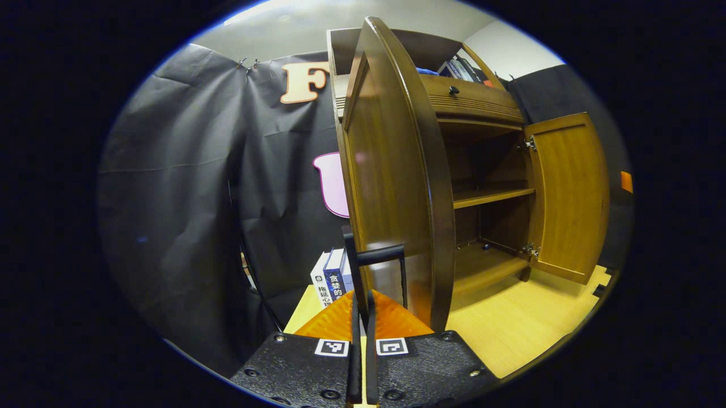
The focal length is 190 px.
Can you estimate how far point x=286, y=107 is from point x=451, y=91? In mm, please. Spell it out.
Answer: Six hundred forty-one millimetres
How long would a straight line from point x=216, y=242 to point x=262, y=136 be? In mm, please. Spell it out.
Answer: Four hundred eighty-four millimetres
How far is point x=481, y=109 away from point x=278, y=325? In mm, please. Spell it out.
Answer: One thousand seventy-seven millimetres
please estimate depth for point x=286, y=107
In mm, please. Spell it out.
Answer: Six hundred seventeen millimetres
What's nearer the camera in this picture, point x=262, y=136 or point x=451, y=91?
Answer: Point x=451, y=91
